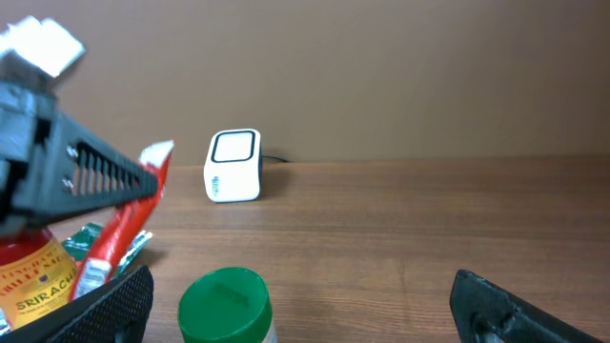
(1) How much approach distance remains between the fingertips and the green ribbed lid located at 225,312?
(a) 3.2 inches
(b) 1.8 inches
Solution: (a) 3.2 inches
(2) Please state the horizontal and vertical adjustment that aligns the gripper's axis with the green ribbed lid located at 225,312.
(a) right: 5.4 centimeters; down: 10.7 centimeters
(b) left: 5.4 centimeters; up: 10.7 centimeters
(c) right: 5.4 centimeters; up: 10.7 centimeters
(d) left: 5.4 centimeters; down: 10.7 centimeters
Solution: (d) left: 5.4 centimeters; down: 10.7 centimeters
